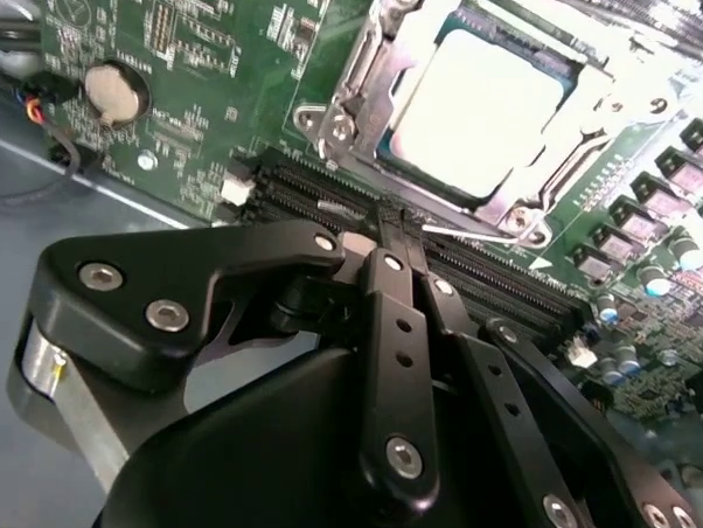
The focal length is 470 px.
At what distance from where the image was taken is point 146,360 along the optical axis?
0.066m

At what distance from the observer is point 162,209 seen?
0.193 m

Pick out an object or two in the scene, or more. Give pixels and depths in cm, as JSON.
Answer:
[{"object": "shiny cpu cover", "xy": [354, 85], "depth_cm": 14.4}, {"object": "pale silver square cpu", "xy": [478, 102], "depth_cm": 13.8}]

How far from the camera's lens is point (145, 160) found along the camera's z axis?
7.14 inches

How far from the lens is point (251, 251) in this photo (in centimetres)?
9.6

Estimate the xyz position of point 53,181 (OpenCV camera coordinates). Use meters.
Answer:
(-0.117, -0.032, 0.180)

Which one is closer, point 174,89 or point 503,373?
point 503,373

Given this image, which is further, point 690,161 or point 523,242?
point 523,242

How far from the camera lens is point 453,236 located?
0.177 m

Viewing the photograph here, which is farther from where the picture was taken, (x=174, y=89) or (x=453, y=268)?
(x=453, y=268)

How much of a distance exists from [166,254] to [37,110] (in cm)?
11.4

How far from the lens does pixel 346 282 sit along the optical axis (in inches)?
4.46

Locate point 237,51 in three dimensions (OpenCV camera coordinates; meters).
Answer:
(-0.037, -0.069, 0.150)

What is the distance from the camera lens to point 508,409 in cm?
8.4

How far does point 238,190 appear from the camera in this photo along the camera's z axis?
0.533 feet

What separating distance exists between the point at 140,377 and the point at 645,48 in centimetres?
14.8

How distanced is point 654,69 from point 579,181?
39 mm

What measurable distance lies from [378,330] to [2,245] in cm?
14.0
